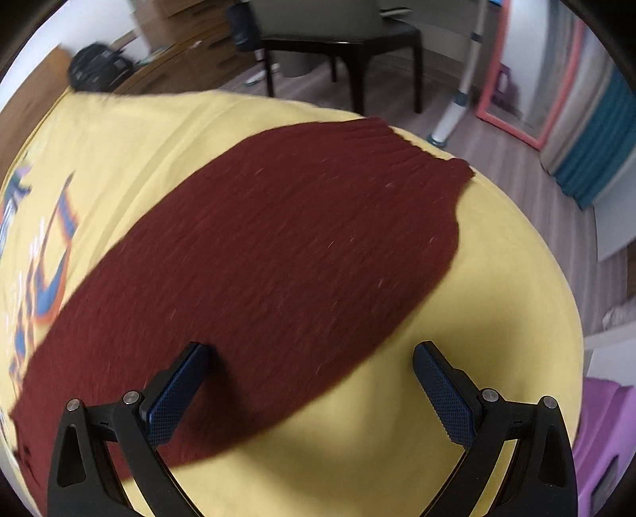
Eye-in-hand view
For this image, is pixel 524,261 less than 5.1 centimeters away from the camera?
no
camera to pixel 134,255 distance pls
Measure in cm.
Depth: 13.0 centimeters.
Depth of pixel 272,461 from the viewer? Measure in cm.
Around 9.1 centimeters.
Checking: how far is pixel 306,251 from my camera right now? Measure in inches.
That's 4.7 inches.
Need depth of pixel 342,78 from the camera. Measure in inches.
I'd say 39.6 inches.
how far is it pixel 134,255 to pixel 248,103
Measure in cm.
Close to 17.2 centimeters.
